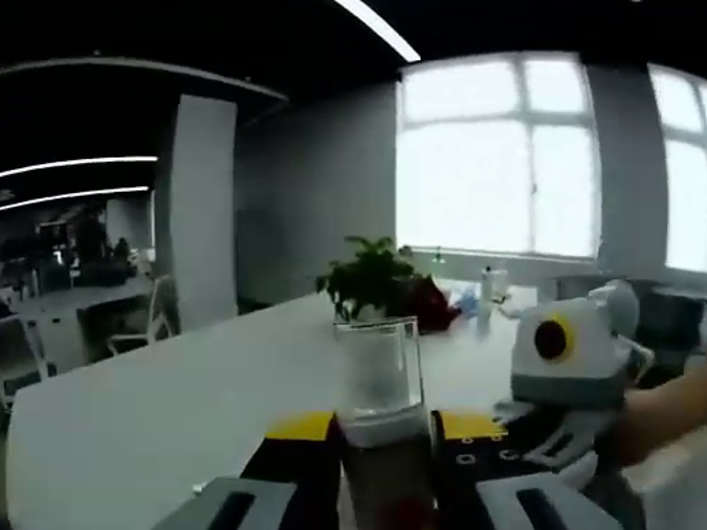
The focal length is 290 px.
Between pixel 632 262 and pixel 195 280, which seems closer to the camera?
pixel 632 262

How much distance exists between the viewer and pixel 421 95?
2330mm

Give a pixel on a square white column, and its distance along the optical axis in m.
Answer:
(203, 211), 2.643 m

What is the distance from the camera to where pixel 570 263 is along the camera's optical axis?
71.13 inches

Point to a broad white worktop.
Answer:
[144,417]

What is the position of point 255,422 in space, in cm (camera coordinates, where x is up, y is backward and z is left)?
(-33.6, -54.1, 22.2)

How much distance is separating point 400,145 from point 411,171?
0.932 ft

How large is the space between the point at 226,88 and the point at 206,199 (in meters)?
1.359

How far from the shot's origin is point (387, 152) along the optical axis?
8.399ft

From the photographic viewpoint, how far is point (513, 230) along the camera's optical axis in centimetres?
209.1

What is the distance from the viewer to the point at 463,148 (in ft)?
7.259

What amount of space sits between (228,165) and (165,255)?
1.143 meters

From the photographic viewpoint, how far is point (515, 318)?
3.592ft

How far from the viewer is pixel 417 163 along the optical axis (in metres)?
2.464

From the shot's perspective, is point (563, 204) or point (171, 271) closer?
point (563, 204)

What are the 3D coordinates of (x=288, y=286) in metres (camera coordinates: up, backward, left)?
(-0.252, -3.375, 0.772)

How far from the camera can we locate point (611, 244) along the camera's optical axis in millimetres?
1564

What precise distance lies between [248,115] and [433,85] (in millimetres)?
2606

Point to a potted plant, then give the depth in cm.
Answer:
(369, 275), 101.4 cm

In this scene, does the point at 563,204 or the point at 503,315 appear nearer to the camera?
the point at 503,315
